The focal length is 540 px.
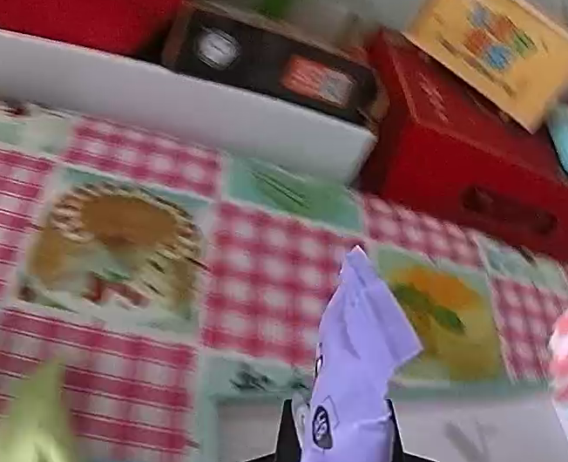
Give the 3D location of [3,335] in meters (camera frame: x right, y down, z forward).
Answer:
(-0.163, 0.056, 0.274)

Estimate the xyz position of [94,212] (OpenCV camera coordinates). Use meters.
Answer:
(-0.130, -0.014, 0.352)

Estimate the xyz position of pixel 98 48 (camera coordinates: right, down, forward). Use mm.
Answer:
(-162, -160, 428)

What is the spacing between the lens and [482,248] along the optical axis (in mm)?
481

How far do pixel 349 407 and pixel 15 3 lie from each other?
1.517 ft

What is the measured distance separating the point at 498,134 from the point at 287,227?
0.327 m

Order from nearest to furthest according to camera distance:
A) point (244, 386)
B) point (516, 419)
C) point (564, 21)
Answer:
1. point (244, 386)
2. point (516, 419)
3. point (564, 21)

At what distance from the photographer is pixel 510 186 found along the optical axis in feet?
1.864

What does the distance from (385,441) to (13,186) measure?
1.103ft

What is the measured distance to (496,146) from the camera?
0.563 meters

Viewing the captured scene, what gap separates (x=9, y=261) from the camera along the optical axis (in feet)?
1.002

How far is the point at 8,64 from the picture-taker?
16.66 inches

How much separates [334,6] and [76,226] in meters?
0.513

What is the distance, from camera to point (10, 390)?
0.833 feet

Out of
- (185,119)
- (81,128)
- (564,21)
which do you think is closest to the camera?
(81,128)

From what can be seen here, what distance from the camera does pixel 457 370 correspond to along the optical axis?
1.219 feet

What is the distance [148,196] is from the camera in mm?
378

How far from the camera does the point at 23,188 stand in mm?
343

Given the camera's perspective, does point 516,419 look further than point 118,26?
No

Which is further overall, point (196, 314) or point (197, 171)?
point (197, 171)

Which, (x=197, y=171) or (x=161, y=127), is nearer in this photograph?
(x=197, y=171)

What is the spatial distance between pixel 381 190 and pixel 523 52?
0.822ft

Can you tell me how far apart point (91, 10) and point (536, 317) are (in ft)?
1.559
